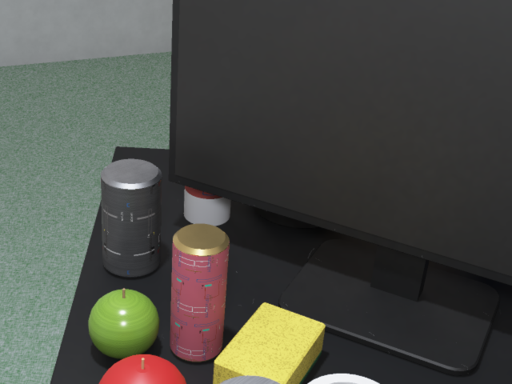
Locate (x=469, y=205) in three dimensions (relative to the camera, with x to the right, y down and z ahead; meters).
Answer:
(0.214, 0.013, 0.816)

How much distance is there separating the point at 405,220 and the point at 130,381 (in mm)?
343

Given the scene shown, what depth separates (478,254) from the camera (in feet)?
2.739

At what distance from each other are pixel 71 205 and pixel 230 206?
1.463 m

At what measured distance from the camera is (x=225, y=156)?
922mm

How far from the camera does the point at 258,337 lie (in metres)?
0.784

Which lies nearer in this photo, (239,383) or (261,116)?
(239,383)

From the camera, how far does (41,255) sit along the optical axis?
7.128ft

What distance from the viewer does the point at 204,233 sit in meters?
0.764

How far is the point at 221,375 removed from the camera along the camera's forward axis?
753 millimetres

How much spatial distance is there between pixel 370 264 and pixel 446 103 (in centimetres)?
25.3

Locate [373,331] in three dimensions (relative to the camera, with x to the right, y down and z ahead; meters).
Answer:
(0.123, 0.146, 0.852)

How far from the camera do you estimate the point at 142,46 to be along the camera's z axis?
3.548 m

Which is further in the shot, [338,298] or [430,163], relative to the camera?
[338,298]

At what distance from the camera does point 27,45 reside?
3.323 meters

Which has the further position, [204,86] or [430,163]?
[204,86]

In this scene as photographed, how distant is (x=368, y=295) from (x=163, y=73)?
260.4 cm
